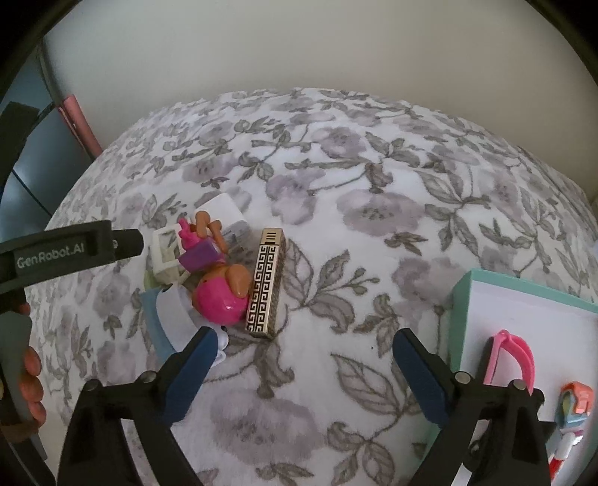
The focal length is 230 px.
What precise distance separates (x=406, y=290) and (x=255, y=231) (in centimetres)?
13.3

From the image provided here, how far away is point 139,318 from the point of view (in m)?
0.17

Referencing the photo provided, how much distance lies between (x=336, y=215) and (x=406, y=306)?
0.10m

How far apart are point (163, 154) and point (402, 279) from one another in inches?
15.93

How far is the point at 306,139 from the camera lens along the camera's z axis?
0.26 metres

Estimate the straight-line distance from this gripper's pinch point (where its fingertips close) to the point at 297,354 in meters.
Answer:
0.03

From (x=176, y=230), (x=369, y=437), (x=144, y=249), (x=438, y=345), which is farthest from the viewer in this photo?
(x=144, y=249)

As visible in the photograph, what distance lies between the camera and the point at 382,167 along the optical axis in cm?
21.7

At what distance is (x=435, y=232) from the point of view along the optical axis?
17.5 cm

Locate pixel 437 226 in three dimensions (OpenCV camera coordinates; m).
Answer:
(0.119, -0.033, 0.177)

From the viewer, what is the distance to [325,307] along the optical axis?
0.521 ft

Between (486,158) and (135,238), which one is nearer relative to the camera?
(135,238)

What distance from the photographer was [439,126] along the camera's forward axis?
0.852 feet

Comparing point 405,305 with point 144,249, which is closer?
point 405,305

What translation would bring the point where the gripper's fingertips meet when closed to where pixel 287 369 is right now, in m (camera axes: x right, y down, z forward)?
(-0.012, 0.034, 0.012)

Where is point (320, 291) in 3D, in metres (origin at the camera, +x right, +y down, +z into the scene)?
(0.013, 0.020, 0.165)

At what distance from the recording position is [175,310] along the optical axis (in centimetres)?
12.2

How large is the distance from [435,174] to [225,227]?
8.57 inches

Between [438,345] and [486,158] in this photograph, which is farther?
[486,158]

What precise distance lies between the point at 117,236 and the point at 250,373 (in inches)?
4.91

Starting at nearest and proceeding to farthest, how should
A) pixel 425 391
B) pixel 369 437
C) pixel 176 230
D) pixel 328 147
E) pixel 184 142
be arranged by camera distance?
1. pixel 425 391
2. pixel 369 437
3. pixel 176 230
4. pixel 328 147
5. pixel 184 142

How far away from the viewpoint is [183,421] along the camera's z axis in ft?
0.41

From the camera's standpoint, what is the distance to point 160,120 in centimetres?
42.6

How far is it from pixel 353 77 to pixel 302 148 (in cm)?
25.5

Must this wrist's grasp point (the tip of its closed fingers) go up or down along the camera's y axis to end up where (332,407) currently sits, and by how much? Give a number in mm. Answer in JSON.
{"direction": "down", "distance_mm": 55}

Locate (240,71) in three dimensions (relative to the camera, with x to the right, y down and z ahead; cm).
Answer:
(-14.6, -44.9, 38.3)

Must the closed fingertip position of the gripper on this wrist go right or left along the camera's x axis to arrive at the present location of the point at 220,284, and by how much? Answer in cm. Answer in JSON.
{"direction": "left", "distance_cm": 5.2}
